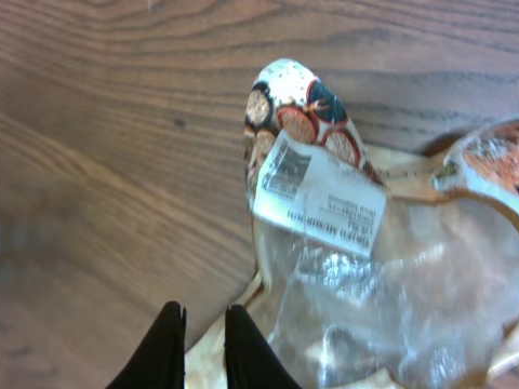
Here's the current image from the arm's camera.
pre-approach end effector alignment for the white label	right 4 centimeters, up 1 centimeter
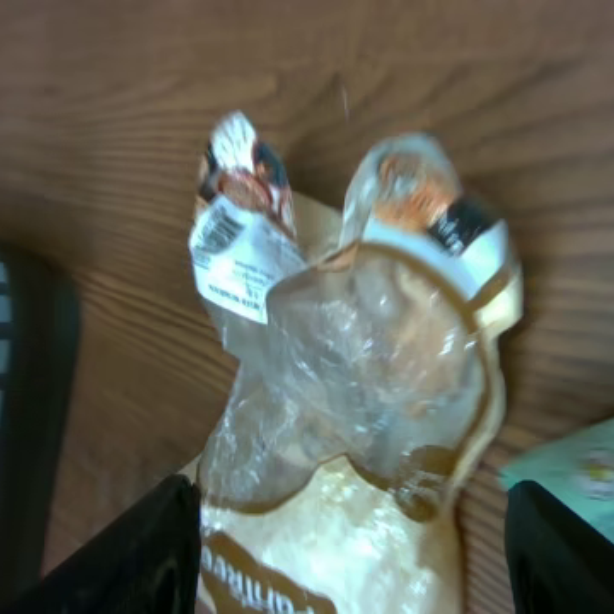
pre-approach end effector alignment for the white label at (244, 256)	left 4 centimeters, up 1 centimeter
